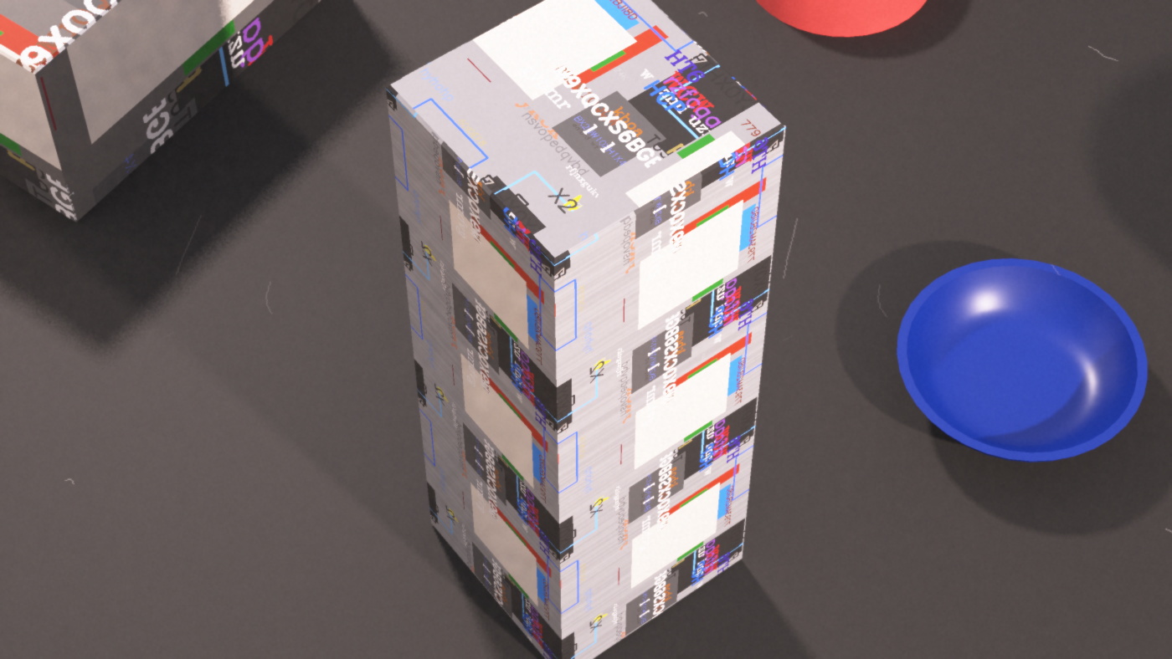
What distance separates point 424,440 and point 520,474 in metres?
0.064

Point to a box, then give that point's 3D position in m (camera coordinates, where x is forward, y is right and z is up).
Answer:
[586,309], at (0.543, 0.000, 0.005)

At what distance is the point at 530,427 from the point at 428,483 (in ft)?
0.353

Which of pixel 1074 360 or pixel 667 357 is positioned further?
pixel 1074 360

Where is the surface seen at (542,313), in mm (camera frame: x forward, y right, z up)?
(542, -10, 4)

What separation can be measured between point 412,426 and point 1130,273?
0.238 meters

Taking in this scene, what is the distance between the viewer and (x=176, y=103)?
792 mm

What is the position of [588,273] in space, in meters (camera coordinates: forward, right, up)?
(0.533, 0.001, 0.013)

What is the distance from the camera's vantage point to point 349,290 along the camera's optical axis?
761mm

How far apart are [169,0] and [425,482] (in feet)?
0.588

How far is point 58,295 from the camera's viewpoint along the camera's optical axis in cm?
76.0

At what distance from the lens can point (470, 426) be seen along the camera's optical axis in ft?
2.064

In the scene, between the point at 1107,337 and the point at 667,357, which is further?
the point at 1107,337

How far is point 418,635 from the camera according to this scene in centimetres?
68.7

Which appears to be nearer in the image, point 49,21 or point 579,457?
point 579,457

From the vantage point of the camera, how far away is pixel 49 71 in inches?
28.52

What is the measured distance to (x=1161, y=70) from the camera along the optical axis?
81.7cm

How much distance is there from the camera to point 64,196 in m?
0.769
